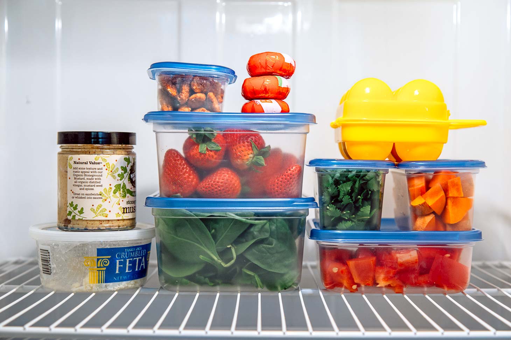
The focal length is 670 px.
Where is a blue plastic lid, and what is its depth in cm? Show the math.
Location: (391, 235)
Edges: (308, 233), (482, 238)
Span in the image = √((482 − 308)² + (238 − 233)²) = 174 px
True span ≈ 15.5 cm
Distance = focal length × true span ÷ span in the image = 670 × 15.5 ÷ 174 = 59.7 cm
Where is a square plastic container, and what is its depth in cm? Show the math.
Location: (395, 260)
Edges: (320, 258), (470, 261)
Span in the image = √((470 − 320)² + (261 − 258)²) = 150 px
True span ≈ 13.5 cm
Distance = focal length × true span ÷ span in the image = 670 × 13.5 ÷ 150 = 60.3 cm
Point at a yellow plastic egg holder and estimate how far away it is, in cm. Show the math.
Location: (394, 121)
Edges: (330, 124), (485, 121)
Span in the image = √((485 − 330)² + (124 − 121)²) = 155 px
True span ≈ 14.6 cm
Distance = focal length × true span ÷ span in the image = 670 × 14.6 ÷ 155 = 63.1 cm
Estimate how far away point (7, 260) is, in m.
0.737
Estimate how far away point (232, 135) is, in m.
0.603
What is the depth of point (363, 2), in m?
0.742
